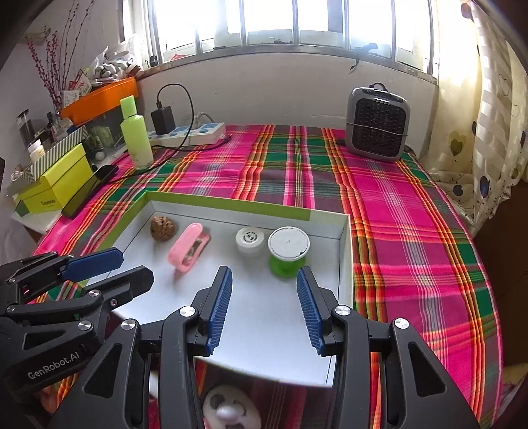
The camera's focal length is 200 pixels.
<question>To guide a person at the camera from the white round lid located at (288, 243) to the pink clip, do I say go left or right?</question>
<answer>left</answer>
<question>If the pink clip is tapped gently on its right side as the camera sees it, so it shifts a bit, are the white round lid and the pink clip closer together or further apart afterwards?</question>
<answer>further apart</answer>
